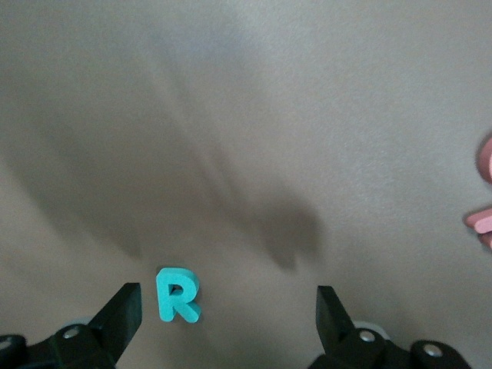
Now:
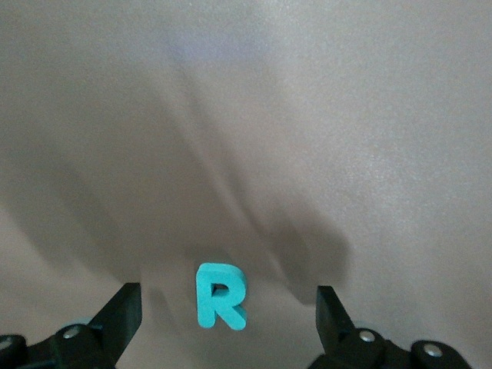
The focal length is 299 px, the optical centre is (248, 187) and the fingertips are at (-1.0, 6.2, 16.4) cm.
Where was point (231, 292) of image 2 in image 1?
[185, 291]
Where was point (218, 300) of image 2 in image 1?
[175, 298]
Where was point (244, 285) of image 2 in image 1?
[196, 285]
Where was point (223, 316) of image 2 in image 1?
[179, 311]
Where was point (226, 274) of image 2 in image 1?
[180, 277]
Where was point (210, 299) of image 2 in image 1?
[168, 297]
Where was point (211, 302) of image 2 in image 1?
[169, 300]
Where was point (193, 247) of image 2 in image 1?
[154, 254]
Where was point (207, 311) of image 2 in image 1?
[166, 308]
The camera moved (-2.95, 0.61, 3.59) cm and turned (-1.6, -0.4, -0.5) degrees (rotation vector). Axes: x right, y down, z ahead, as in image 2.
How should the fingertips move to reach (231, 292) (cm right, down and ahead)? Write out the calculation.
In image 1: (185, 291)
Lens distortion: small
With the camera's turn undone = (185, 291) rotated by (1.6, 0.4, 0.5) degrees = (187, 281)
Shift in x = 187 - 231 = -44 px
Pixels from centre = 187 - 248 = -61 px
Depth = (focal length × move right - pixels from centre × move ahead) / shift = (299 × (-2.95) - (-61) × 3.59) / (-44) = (-882.05 - (-218.99)) / (-44) = -663.06 / (-44) = 15.1 cm
Right of the camera = (x - centre x) × depth / focal length = (231 - 248) × 15.1 / 299 = -0.9 cm
Down from the camera = (y - centre y) × depth / focal length = (292 - 187) × 15.1 / 299 = 5.3 cm
Offset = (right, down, depth) - fingertips = (-0.9, 5.3, 15.1) - (-1.0, 6.2, 16.4) = (0.1, -0.9, -1.3) cm
Between the fingers? maybe
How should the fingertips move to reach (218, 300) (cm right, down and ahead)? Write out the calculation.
In image 1: (175, 298)
Lens distortion: small
With the camera's turn undone = (175, 298) rotated by (1.6, 0.4, 0.5) degrees = (177, 288)
Shift in x = 177 - 218 = -41 px
Pixels from centre = 177 - 248 = -71 px
Depth = (focal length × move right - pixels from centre × move ahead) / shift = (299 × (-2.95) - (-71) × 3.59) / (-41) = (-882.05 - (-254.89)) / (-41) = -627.16 / (-41) = 15.3 cm
Right of the camera = (x - centre x) × depth / focal length = (218 - 248) × 15.3 / 299 = -1.5 cm
Down from the camera = (y - centre y) × depth / focal length = (300 - 187) × 15.3 / 299 = 5.8 cm
Offset = (right, down, depth) - fingertips = (-1.5, 5.8, 15.3) - (-1.0, 6.2, 16.4) = (-0.5, -0.4, -1.1) cm
Between the fingers? yes
